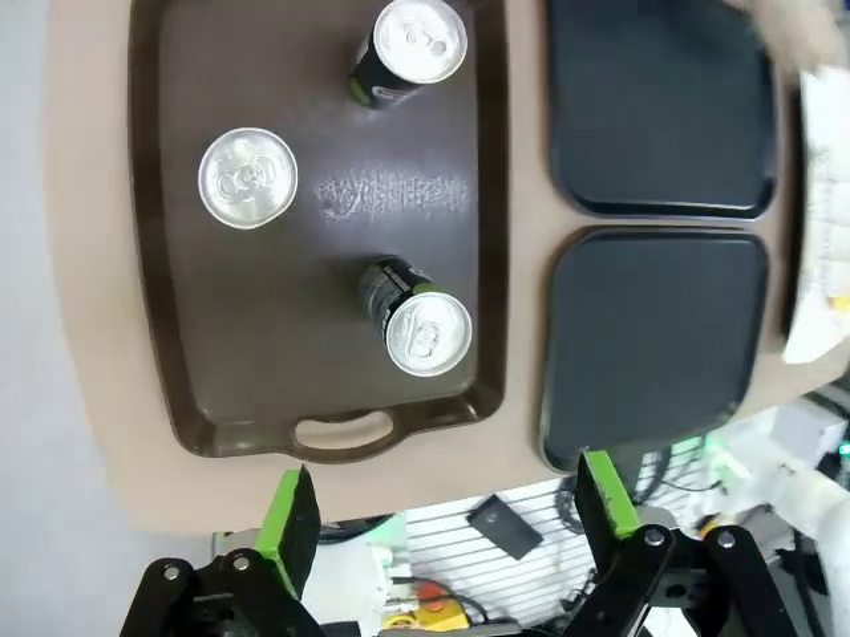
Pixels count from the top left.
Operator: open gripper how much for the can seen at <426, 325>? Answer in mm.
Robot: 45 millimetres.
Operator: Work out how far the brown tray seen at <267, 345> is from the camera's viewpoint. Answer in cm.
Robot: 37.5 centimetres.
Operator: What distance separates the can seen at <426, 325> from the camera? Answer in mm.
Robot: 275 millimetres.
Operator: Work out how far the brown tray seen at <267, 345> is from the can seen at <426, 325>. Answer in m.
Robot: 0.163 metres.
